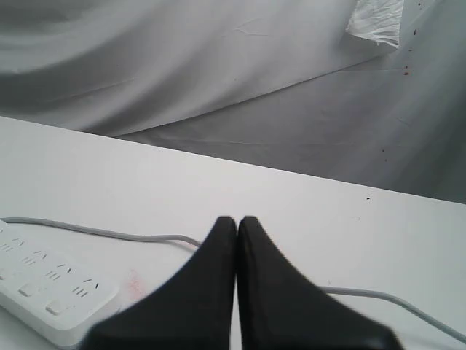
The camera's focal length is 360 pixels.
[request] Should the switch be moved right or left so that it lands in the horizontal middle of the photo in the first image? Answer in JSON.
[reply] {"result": "right"}
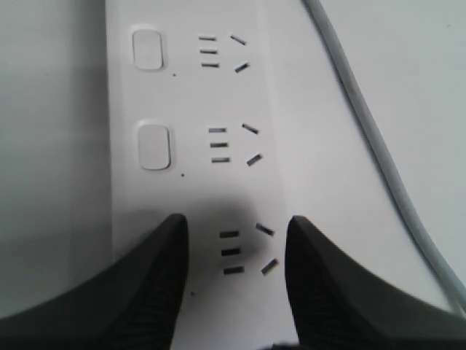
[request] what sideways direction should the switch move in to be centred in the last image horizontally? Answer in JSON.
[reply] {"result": "right"}
